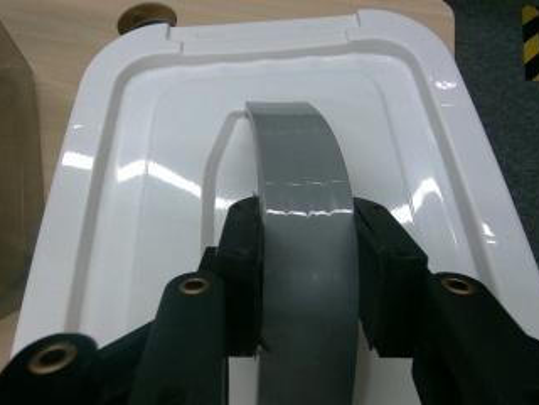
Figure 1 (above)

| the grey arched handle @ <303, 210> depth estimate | 9 centimetres |
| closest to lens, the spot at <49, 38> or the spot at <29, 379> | the spot at <29, 379> |
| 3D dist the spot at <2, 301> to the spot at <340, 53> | 23 centimetres |
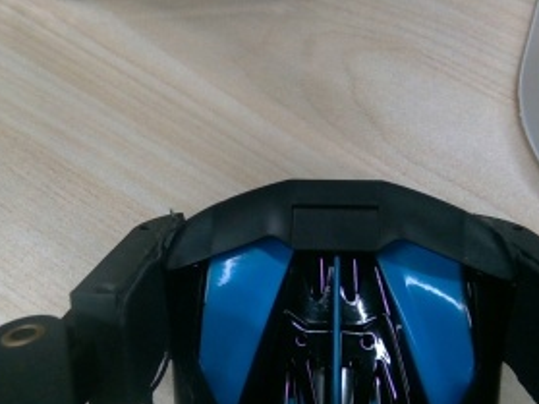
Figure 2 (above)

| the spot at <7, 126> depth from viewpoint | 13 centimetres |
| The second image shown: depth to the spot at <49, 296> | 12 centimetres |
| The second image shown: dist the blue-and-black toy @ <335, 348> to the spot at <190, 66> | 10 centimetres |
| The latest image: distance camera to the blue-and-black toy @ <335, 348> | 7 centimetres |
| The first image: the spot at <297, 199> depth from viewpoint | 9 centimetres |
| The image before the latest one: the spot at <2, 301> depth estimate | 19 centimetres |
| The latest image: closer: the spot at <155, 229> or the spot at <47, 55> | the spot at <155, 229> |
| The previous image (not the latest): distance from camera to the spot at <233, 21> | 30 centimetres |
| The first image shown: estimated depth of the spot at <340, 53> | 20 centimetres |
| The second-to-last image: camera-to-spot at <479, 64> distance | 112 centimetres |
